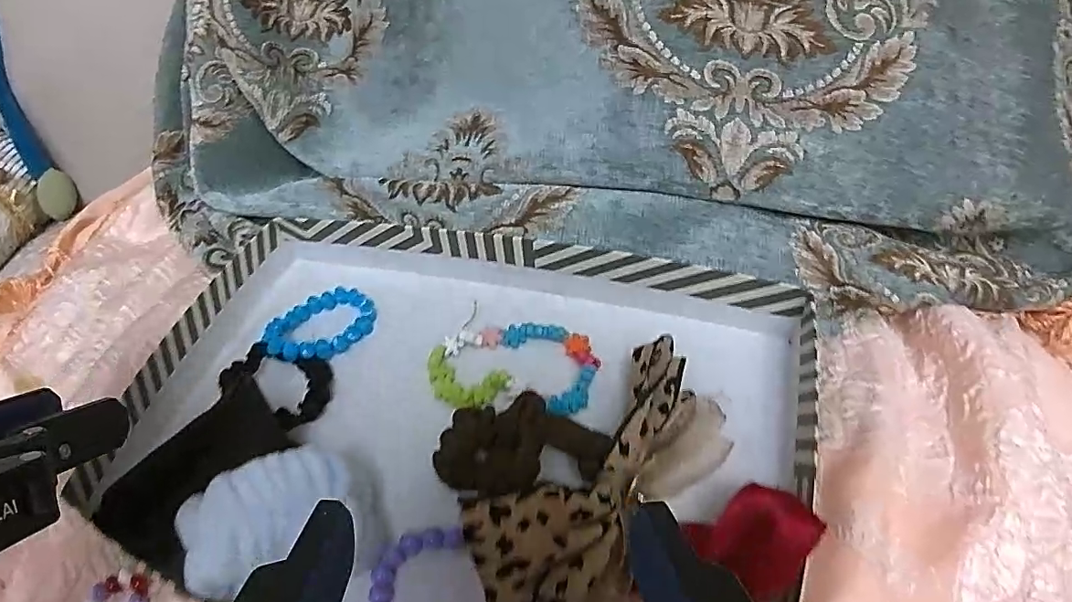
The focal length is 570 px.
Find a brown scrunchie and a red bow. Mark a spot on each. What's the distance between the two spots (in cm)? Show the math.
Brown scrunchie: pixel (490, 449), depth ≈ 23.7 cm
Red bow: pixel (764, 532), depth ≈ 17.1 cm
Offset in the image plane ≈ 9.6 cm
Depth offset = 23.7 − 17.1 = 6.6 cm
Straight-line distance = √(offset in the image plane² + depth offset²) = √(9.6² + 6.6²) = 11.6 cm
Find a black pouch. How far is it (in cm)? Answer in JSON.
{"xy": [237, 429], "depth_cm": 23.0}
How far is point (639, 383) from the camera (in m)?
0.241
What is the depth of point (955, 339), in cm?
21.8
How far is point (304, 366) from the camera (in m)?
0.297
